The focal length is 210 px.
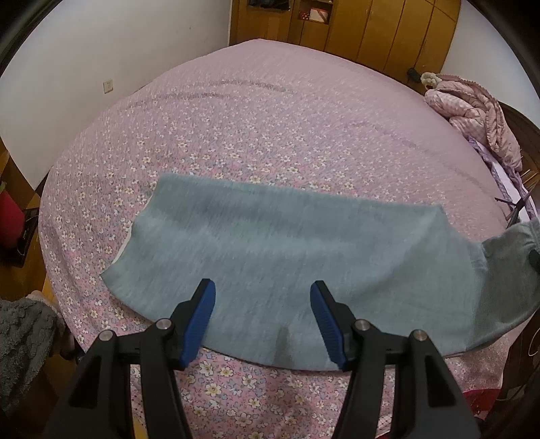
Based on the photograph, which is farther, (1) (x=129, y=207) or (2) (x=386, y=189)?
(2) (x=386, y=189)

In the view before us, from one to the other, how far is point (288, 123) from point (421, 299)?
0.288m

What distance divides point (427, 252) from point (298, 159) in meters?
0.194

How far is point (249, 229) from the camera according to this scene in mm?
178

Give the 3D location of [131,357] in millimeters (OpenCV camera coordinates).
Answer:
(-52, 51, 60)

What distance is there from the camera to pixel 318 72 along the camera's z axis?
0.498 m

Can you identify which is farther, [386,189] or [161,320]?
[386,189]

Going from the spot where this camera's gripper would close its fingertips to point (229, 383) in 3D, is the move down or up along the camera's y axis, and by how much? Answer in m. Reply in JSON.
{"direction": "down", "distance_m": 0.073}

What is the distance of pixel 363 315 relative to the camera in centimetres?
15.1

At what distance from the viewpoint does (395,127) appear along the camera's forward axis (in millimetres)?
361

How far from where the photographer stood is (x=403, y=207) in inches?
8.29

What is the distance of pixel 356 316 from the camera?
0.151 m

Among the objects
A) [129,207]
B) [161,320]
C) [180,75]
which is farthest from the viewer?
[180,75]

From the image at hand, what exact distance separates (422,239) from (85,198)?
40.1 cm

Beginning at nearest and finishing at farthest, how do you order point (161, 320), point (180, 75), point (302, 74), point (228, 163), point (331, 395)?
point (161, 320), point (331, 395), point (228, 163), point (180, 75), point (302, 74)

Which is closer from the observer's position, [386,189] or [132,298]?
[132,298]

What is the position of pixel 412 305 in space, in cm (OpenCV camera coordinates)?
(15.3, 7.5, 15.9)

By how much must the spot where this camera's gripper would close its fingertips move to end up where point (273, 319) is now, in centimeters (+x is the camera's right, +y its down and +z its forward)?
(1.0, 3.1, 1.3)

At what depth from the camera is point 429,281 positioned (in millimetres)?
173

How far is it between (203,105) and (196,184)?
186 mm

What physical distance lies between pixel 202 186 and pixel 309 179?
0.375ft

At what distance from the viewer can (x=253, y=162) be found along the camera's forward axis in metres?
0.221

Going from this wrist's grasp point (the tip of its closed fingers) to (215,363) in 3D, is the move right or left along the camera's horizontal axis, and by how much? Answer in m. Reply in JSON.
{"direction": "left", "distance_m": 0.032}

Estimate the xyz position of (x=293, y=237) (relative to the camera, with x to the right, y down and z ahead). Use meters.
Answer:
(0.028, 0.006, 0.179)

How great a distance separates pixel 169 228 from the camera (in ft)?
0.551

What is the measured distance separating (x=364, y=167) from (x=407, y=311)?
0.189 m

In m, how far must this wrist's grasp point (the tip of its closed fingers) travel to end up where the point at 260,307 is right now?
0.028
